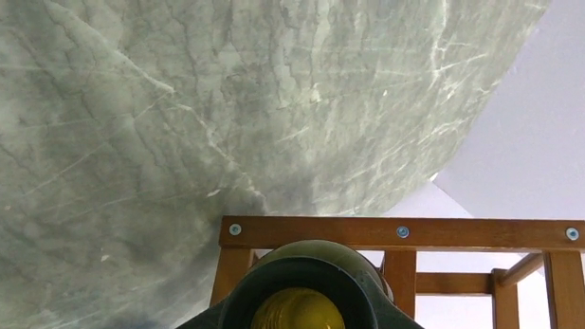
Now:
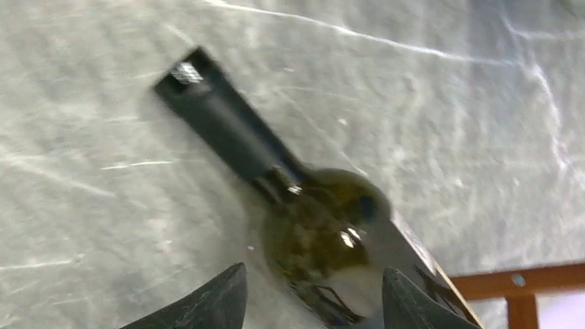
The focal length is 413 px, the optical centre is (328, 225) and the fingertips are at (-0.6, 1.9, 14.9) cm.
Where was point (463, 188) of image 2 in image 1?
[320, 103]
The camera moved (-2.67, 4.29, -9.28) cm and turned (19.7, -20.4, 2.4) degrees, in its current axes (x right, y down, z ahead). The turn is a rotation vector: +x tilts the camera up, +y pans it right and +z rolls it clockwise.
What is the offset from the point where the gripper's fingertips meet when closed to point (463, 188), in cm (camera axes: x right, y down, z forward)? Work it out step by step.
In image 1: (320, 103)
Lens distortion: small
Corrected for the turn = (320, 103) rotated by (-19.7, 20.4, -2.4) degrees = (469, 244)
Shift in y = 244 − 188 = 56 px
Pixels from centre = 244 − 225 = 19 px
Depth = (focal length × move down − pixels from centre × move ahead) / shift = (413 × 4.29 − 19 × (-9.28)) / 56 = (1771.77 − (-176.32)) / 56 = 1948.09 / 56 = 34.8 cm
Right of the camera = (x − centre x) × depth / focal length = (463 − 328) × 34.8 / 413 = 11.4 cm
Down from the camera = (y − centre y) × depth / focal length = (188 − 225) × 34.8 / 413 = -3.1 cm
From the fingertips = (right, down, depth) − fingertips = (11.4, -3.1, 34.8) − (-0.6, 1.9, 14.9) = (12.0, -5.0, 19.9) cm
Between the fingers? no
